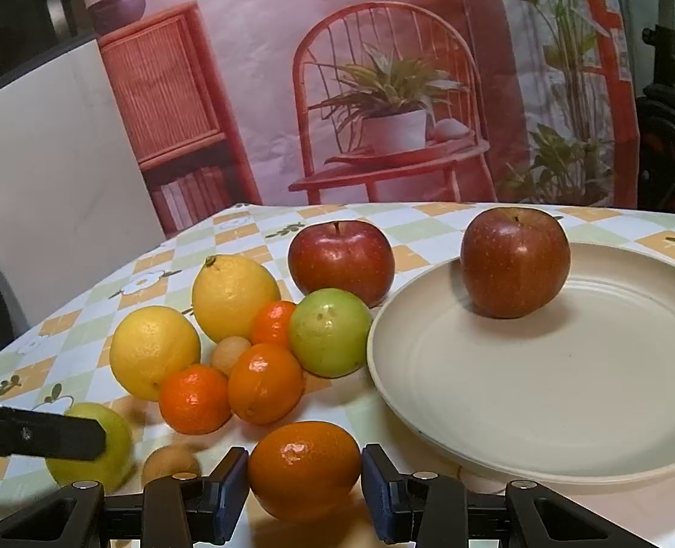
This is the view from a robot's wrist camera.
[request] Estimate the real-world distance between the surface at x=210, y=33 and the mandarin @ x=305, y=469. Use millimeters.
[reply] 871 millimeters
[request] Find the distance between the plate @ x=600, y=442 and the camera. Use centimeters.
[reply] 15.3 centimeters
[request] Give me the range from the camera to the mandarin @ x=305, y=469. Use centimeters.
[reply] 12.5 centimeters
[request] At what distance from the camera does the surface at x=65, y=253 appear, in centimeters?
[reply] 113.4 centimeters
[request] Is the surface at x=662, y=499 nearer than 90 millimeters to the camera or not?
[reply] nope
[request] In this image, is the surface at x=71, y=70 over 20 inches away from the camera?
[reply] yep
